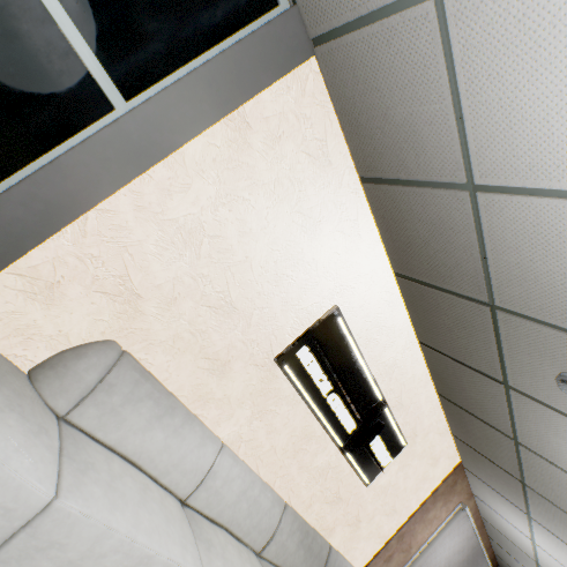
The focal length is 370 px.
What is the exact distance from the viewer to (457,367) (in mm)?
3779

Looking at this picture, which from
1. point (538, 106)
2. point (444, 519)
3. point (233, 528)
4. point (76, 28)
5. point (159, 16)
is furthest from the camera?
point (444, 519)

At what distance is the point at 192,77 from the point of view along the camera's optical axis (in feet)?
7.29

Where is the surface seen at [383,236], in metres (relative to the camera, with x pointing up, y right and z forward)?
(0.41, 0.88, 3.31)

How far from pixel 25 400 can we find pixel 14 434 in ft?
0.95

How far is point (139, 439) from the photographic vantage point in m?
2.37

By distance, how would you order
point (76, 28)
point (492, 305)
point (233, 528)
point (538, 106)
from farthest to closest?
point (233, 528)
point (492, 305)
point (76, 28)
point (538, 106)

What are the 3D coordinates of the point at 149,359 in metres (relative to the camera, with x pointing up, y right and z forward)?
(-0.55, -0.96, 2.58)

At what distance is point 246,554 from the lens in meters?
2.97

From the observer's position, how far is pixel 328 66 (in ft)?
8.36

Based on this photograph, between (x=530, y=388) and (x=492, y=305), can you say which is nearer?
(x=492, y=305)

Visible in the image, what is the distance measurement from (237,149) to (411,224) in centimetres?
142

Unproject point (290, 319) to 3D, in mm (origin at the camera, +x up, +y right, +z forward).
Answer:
(-312, 54, 3127)

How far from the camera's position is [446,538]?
5925mm

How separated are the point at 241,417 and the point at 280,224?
1.68 meters

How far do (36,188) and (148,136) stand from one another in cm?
67

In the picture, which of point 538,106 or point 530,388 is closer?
point 538,106

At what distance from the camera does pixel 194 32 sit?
7.43 feet

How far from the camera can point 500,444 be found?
13.6ft

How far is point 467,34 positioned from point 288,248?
1641mm

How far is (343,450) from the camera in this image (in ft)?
12.9

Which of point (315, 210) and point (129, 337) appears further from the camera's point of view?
point (315, 210)

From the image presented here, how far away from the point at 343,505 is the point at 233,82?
4.52 metres
